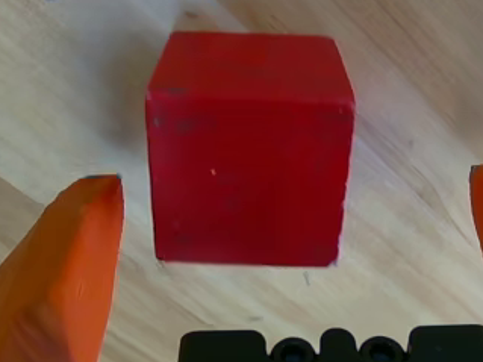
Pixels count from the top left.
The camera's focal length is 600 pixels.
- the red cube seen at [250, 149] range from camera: 11.6 cm
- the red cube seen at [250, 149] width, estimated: 3.9 cm
